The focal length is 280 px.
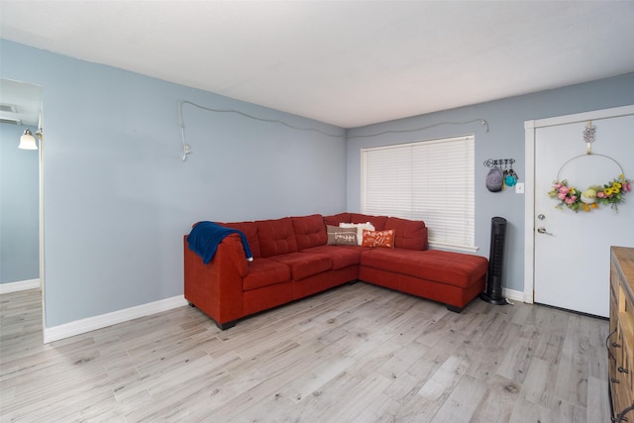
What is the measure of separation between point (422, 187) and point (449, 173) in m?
0.44

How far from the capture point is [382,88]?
3.25 metres

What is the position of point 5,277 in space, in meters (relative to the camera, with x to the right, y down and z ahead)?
(-4.11, 0.87, 3.75)

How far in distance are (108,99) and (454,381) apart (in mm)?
3808

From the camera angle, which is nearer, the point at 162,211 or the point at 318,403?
the point at 318,403

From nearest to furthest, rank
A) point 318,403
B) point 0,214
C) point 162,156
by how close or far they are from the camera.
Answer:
point 318,403 < point 162,156 < point 0,214

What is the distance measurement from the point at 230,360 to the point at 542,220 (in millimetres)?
3620

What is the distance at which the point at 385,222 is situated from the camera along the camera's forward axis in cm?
446

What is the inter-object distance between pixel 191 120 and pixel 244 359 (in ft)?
8.53

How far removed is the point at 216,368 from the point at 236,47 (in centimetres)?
253

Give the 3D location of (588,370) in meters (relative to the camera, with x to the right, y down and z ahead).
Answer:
(1.98, 1.16, 2.08)

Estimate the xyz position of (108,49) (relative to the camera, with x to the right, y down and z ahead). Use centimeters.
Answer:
(-176, -137, 241)

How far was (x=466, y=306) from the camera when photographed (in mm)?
3254

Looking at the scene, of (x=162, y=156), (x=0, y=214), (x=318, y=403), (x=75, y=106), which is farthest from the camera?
(x=0, y=214)

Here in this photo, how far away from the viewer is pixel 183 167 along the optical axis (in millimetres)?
3242

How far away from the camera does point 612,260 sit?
71.9 inches

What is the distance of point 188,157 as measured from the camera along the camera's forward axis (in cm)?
328

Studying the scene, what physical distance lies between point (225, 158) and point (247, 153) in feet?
1.09

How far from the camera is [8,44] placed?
229cm

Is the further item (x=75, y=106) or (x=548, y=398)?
(x=75, y=106)

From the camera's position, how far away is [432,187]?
14.0 feet

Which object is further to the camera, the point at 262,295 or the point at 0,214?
the point at 0,214

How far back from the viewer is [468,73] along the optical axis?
2.82 metres
